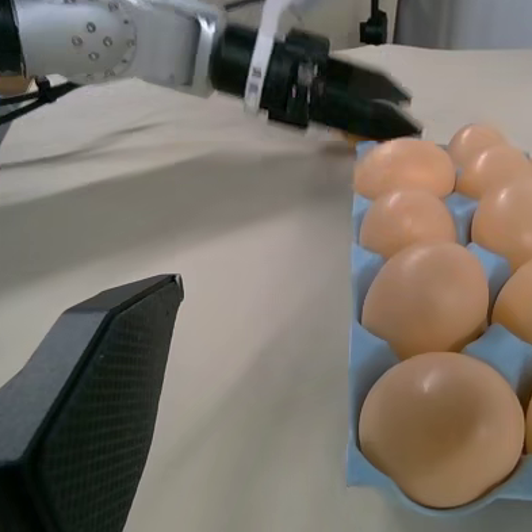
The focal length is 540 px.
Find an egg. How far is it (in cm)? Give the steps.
Position in the image: (443, 425)
Opposite edges: (388, 371), (499, 482)
Size in the image = √((499 - 388)² + (482 - 371)²) = 157 px
Actual size ≈ 3.8 cm
Distance from the camera = focal length × actual size / size in the image = 540 × 3.8 / 157 = 13.1 cm
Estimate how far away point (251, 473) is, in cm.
17.3
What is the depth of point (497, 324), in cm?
17.5
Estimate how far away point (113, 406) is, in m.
0.072
